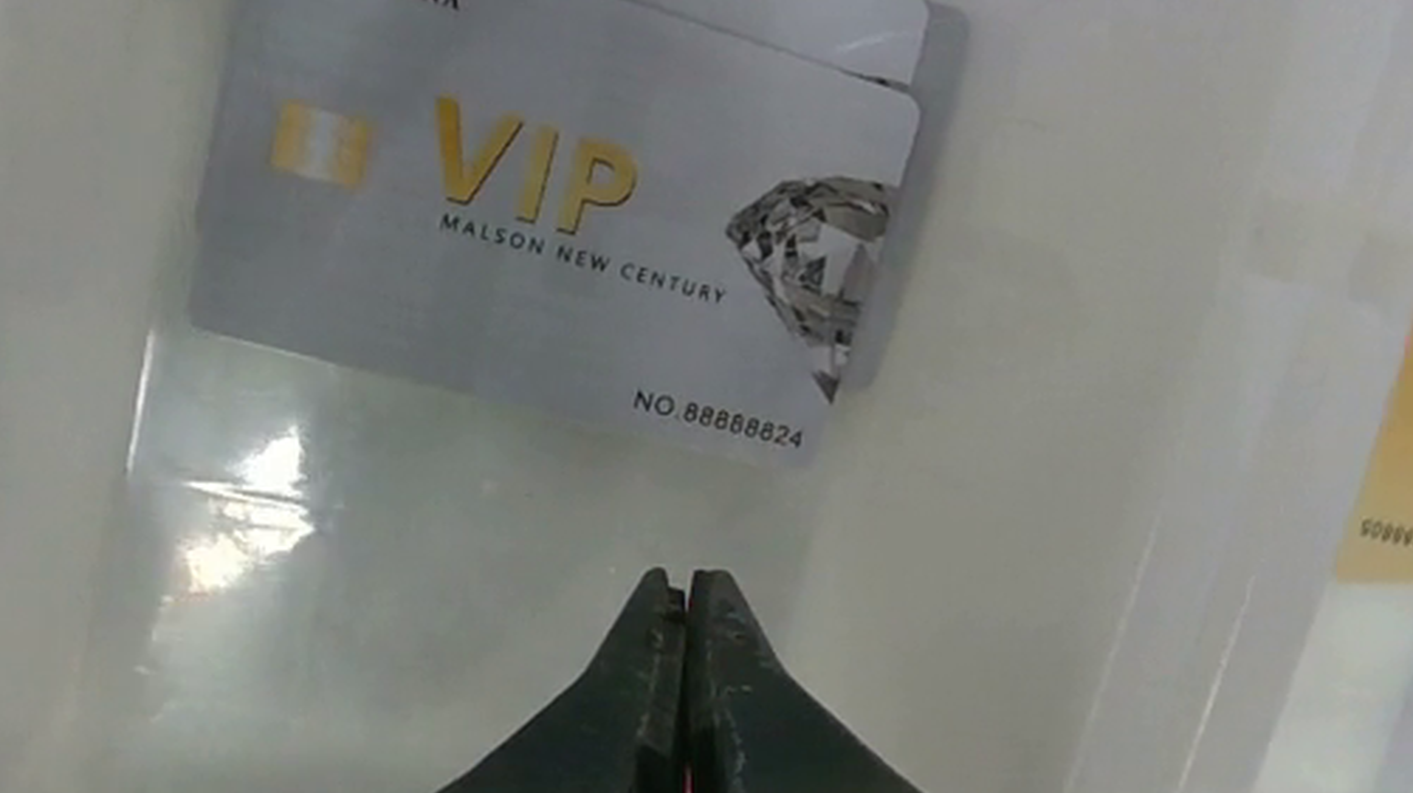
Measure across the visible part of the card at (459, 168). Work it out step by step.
Real size ≈ 8.7 cm
Opposite edges: (222, 104), (873, 280)
Size in the image = √((873 - 222)² + (280 - 104)²) = 674 px
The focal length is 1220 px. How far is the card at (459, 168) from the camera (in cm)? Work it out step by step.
Distance from the camera = focal length × real size / size in the image = 1220 × 8.7 / 674 = 15.7 cm
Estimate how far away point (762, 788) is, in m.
0.080
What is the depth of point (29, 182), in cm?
15.3
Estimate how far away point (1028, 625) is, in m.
0.131
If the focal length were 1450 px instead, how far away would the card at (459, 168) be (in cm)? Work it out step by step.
Distance from the camera = focal length × real size / size in the image = 1450 × 8.7 / 674 = 18.7 cm
